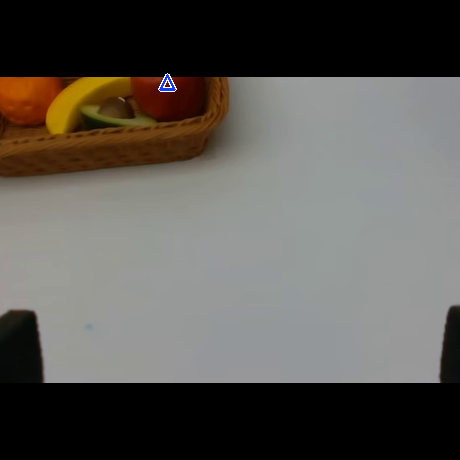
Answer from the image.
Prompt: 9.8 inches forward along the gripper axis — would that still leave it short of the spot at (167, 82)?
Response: Yes

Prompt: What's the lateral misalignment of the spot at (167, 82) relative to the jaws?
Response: 2.5 inches to the left

